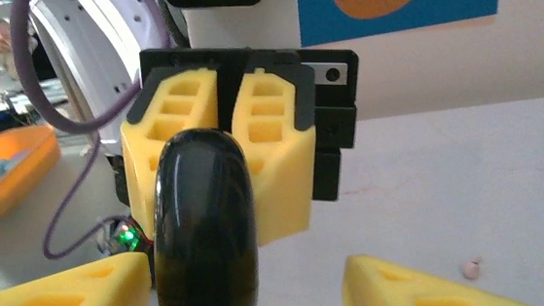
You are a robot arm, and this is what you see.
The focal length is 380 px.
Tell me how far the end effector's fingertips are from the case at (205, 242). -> Approx. 2.4 cm
